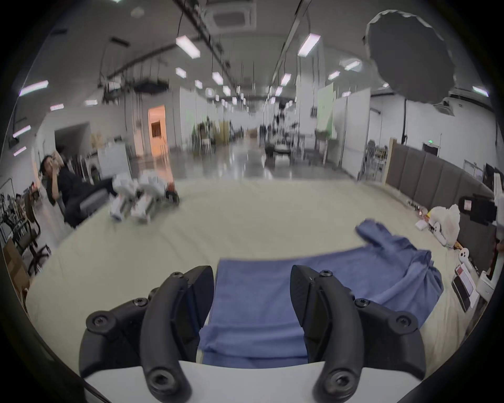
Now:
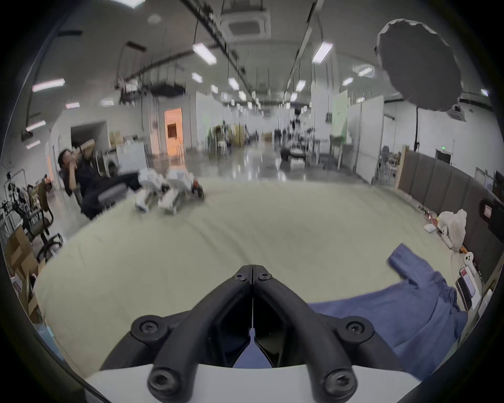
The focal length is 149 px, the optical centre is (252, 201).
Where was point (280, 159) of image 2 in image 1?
[265, 155]
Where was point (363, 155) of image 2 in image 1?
[349, 150]
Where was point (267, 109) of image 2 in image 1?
[252, 104]
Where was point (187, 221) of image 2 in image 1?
[159, 230]
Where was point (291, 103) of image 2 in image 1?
[276, 98]
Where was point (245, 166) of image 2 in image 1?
[231, 164]
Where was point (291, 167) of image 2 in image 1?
[276, 164]
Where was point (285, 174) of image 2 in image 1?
[270, 172]
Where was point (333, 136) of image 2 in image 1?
[318, 131]
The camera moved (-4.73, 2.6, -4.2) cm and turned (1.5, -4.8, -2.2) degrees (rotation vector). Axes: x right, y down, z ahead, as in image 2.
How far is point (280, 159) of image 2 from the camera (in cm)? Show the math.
In image 1: (265, 155)
Lens distortion: small
Corrected for the turn = (265, 155) rotated by (-1.5, 4.8, 2.2) degrees = (279, 160)
Disparity in x = 279 − 280 = -1 px, too small to triangulate
Depth ≈ 437.1 cm
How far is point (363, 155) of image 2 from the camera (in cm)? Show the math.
In image 1: (349, 150)
Lens distortion: too large to triangulate
Depth ≈ 251.0 cm
